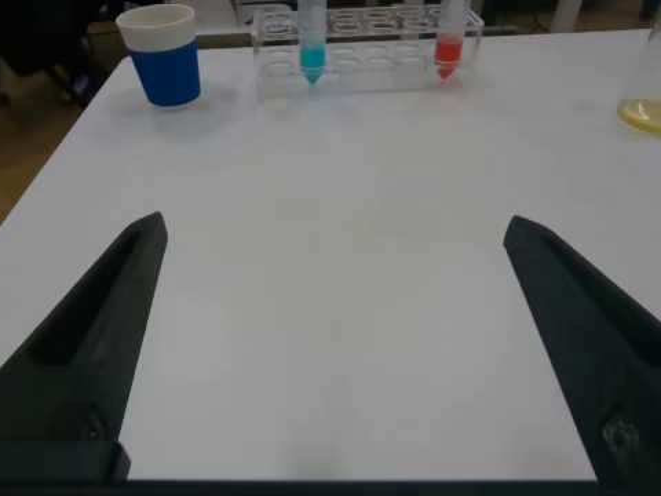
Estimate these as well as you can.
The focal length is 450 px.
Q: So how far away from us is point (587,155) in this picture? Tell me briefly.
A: From the lens, point (587,155) is about 41 cm away.
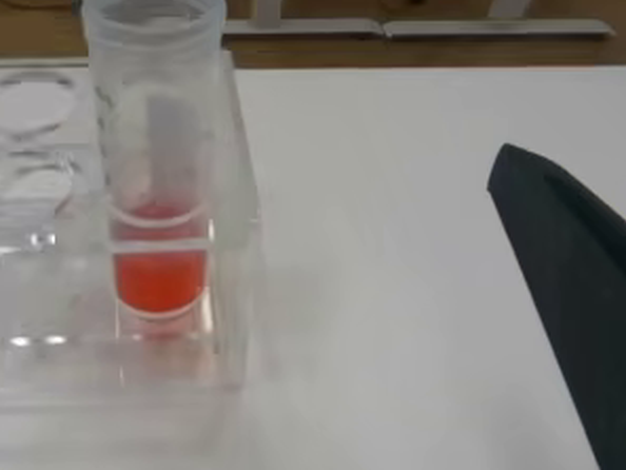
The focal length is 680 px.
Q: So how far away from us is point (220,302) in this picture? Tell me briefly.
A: From the lens, point (220,302) is about 23 cm away.
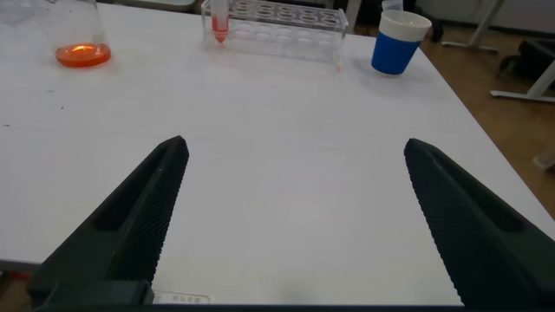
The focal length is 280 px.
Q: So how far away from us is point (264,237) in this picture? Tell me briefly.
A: From the lens, point (264,237) is about 25 cm away.
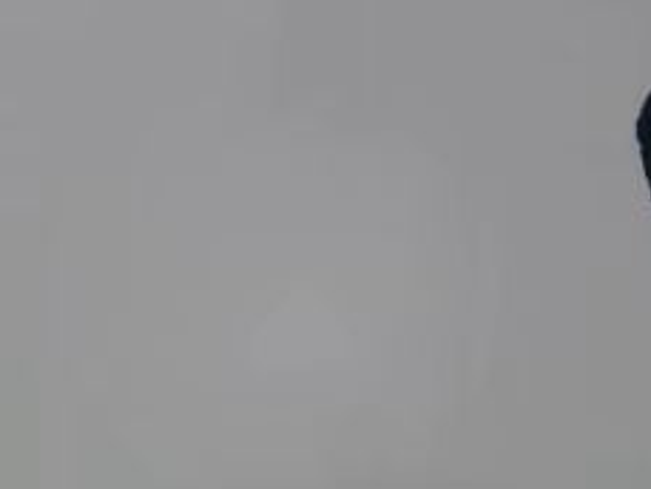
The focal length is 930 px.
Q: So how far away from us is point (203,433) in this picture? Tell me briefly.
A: From the lens, point (203,433) is about 25 cm away.
